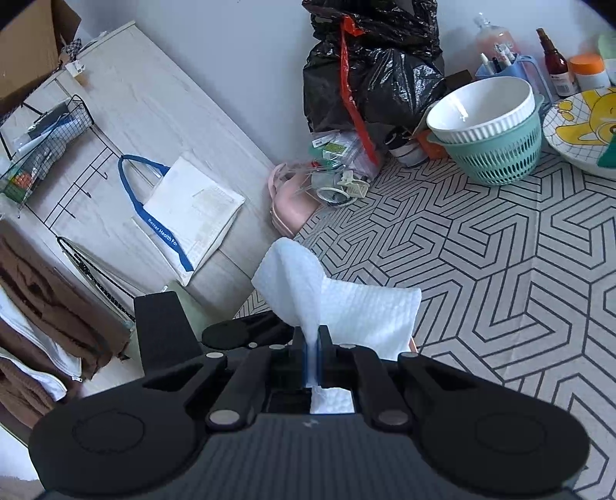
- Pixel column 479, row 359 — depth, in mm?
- around 185 mm
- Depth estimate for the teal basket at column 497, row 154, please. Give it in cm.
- around 23.3 cm
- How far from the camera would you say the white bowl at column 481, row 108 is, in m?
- around 0.281 m
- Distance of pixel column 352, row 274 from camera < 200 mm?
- no
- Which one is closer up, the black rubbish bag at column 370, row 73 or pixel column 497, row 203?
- pixel column 497, row 203
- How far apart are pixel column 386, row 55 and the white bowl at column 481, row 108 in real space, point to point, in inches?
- around 7.1 in
